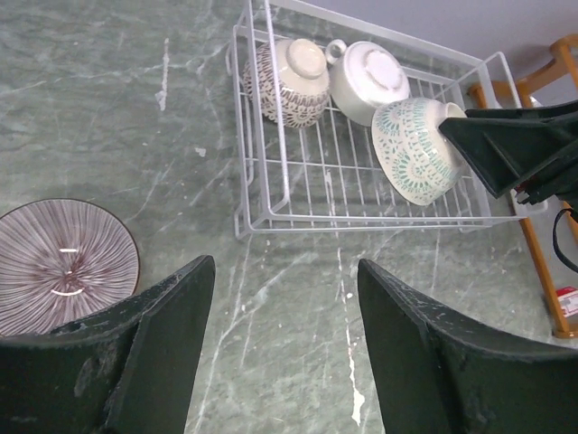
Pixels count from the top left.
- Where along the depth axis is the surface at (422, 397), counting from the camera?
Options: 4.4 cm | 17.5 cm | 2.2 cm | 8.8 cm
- 8.8 cm
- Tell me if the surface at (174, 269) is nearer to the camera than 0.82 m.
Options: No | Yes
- Yes
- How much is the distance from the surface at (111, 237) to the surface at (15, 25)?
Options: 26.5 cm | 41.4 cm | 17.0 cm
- 26.5 cm
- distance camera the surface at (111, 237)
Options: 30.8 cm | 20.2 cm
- 30.8 cm
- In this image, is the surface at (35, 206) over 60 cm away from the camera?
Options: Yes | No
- No
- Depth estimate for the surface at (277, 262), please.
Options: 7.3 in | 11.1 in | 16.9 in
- 16.9 in
